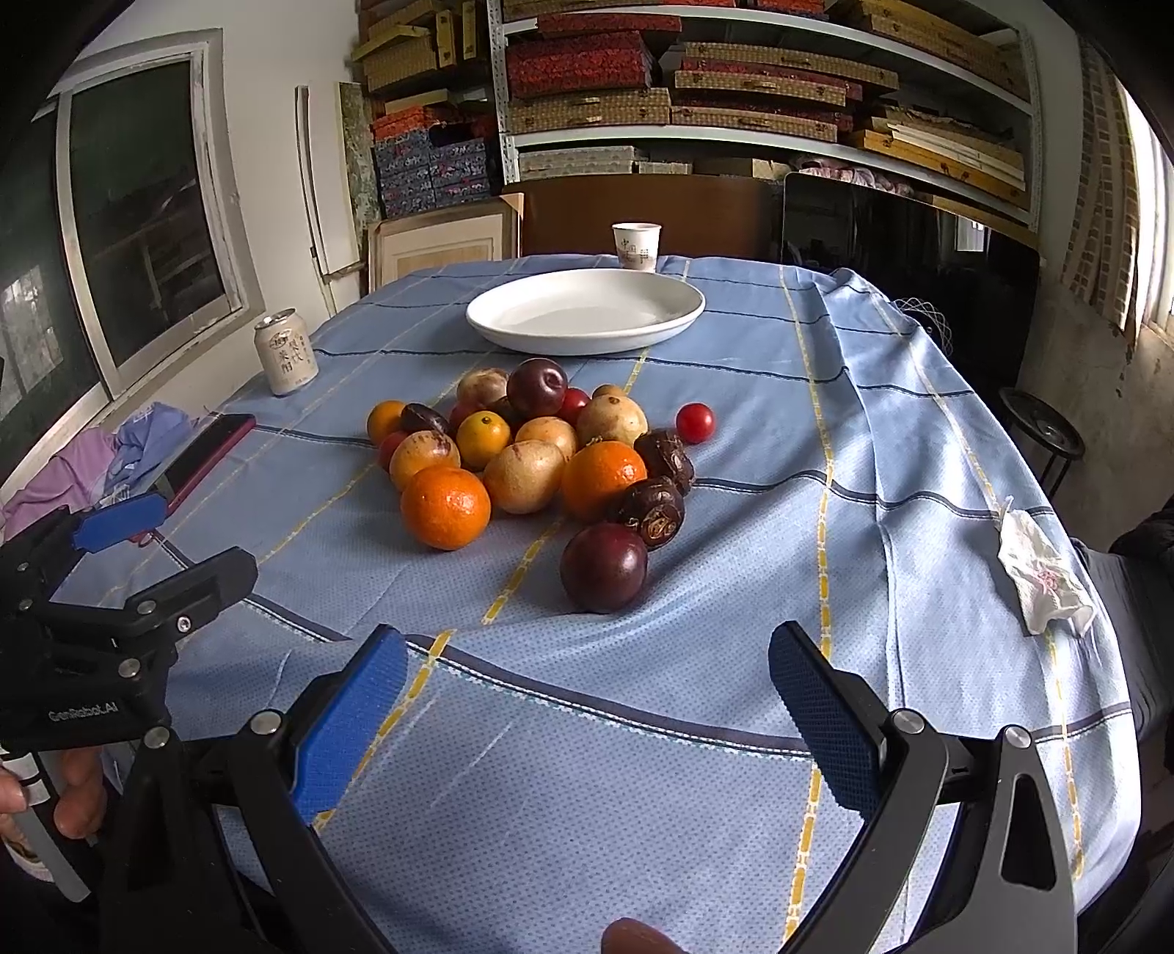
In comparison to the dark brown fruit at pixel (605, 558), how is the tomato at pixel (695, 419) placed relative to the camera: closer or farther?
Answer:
Farther.
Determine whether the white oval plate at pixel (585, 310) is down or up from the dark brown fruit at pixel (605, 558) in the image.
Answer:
Up.
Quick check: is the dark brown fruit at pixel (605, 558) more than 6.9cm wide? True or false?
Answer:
False.
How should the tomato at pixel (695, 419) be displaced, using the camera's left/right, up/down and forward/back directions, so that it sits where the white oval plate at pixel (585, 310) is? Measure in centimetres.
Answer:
7.6cm left, then 17.5cm up, then 21.7cm forward.
